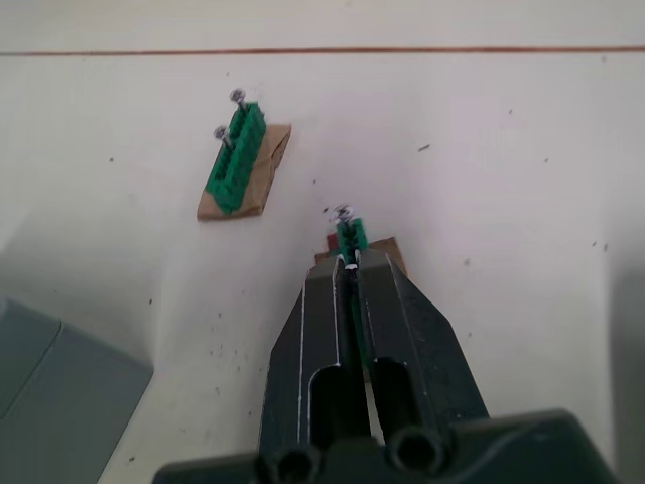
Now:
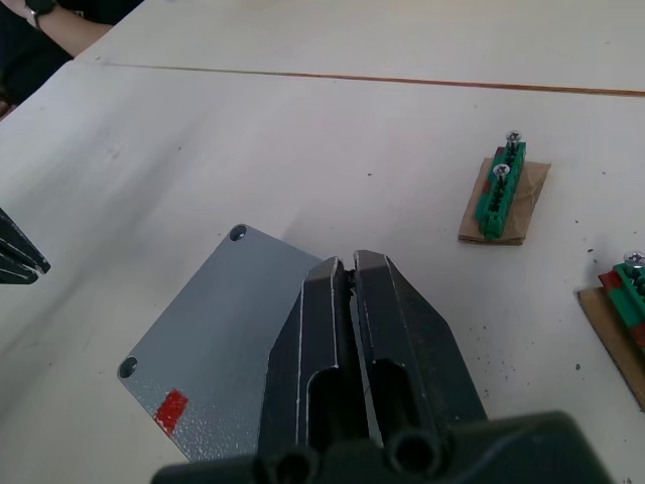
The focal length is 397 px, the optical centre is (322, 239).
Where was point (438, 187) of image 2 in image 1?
[179, 163]
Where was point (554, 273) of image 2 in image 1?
[292, 240]
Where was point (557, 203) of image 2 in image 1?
[298, 164]
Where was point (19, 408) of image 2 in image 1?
out of view
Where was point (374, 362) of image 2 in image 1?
on the gripper
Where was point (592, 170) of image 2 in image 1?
[331, 127]
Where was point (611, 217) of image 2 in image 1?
[346, 172]
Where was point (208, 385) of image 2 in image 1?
out of view
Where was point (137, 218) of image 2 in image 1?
out of view
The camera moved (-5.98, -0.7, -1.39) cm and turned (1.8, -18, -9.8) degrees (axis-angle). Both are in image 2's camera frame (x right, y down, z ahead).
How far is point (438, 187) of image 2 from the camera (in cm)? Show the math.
Match in image 1: (179, 163)
Lens distortion: small
Without the rotation = (179, 163) rotated by (-1.8, 18, 9.8) degrees = (322, 168)
Parallax in x = 322 − 438 = -116 px
Pixels from centre = 322 − 322 = 0 px
Depth = (focal length × move right − pixels from centre × move ahead) ÷ parallax = (397 × (-5.98) − 0 × (-1.39)) ÷ (-116) = (-2374.06 − 0) ÷ (-116) = -2374.06 ÷ (-116) = 20.5 cm
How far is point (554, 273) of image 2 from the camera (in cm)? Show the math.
Match in image 1: (292, 240)
Lens distortion: small
Without the rotation = (292, 240) rotated by (-1.8, 18, 9.8) degrees = (417, 258)
Parallax in x = 417 − 554 = -137 px
Pixels from centre = 417 − 322 = 95 px
Depth = (focal length × move right − pixels from centre × move ahead) ÷ parallax = (397 × (-5.98) − 95 × (-1.39)) ÷ (-137) = (-2374.06 − (-132.05)) ÷ (-137) = -2242.01 ÷ (-137) = 16.4 cm
